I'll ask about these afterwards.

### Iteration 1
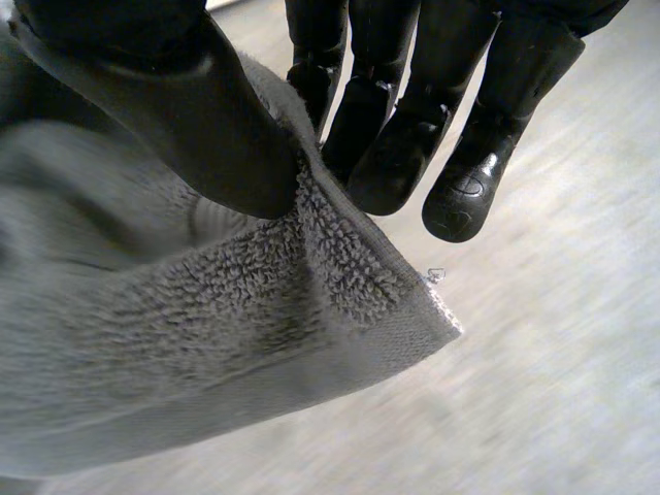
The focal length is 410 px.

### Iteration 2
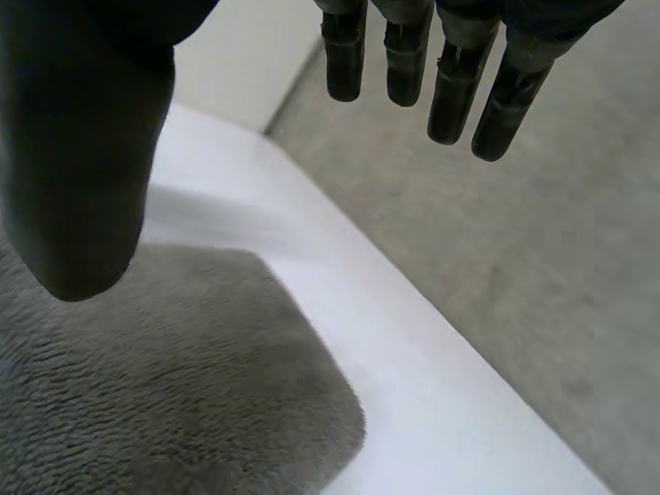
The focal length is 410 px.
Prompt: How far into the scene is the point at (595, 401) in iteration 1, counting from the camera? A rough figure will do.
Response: ~498 mm.

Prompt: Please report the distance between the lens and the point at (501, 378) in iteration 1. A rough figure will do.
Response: ~514 mm.

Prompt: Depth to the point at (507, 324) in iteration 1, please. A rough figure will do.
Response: ~540 mm.

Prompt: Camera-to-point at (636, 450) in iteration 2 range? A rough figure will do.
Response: ~514 mm.

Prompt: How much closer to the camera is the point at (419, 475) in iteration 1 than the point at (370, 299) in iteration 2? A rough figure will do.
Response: 112 mm.

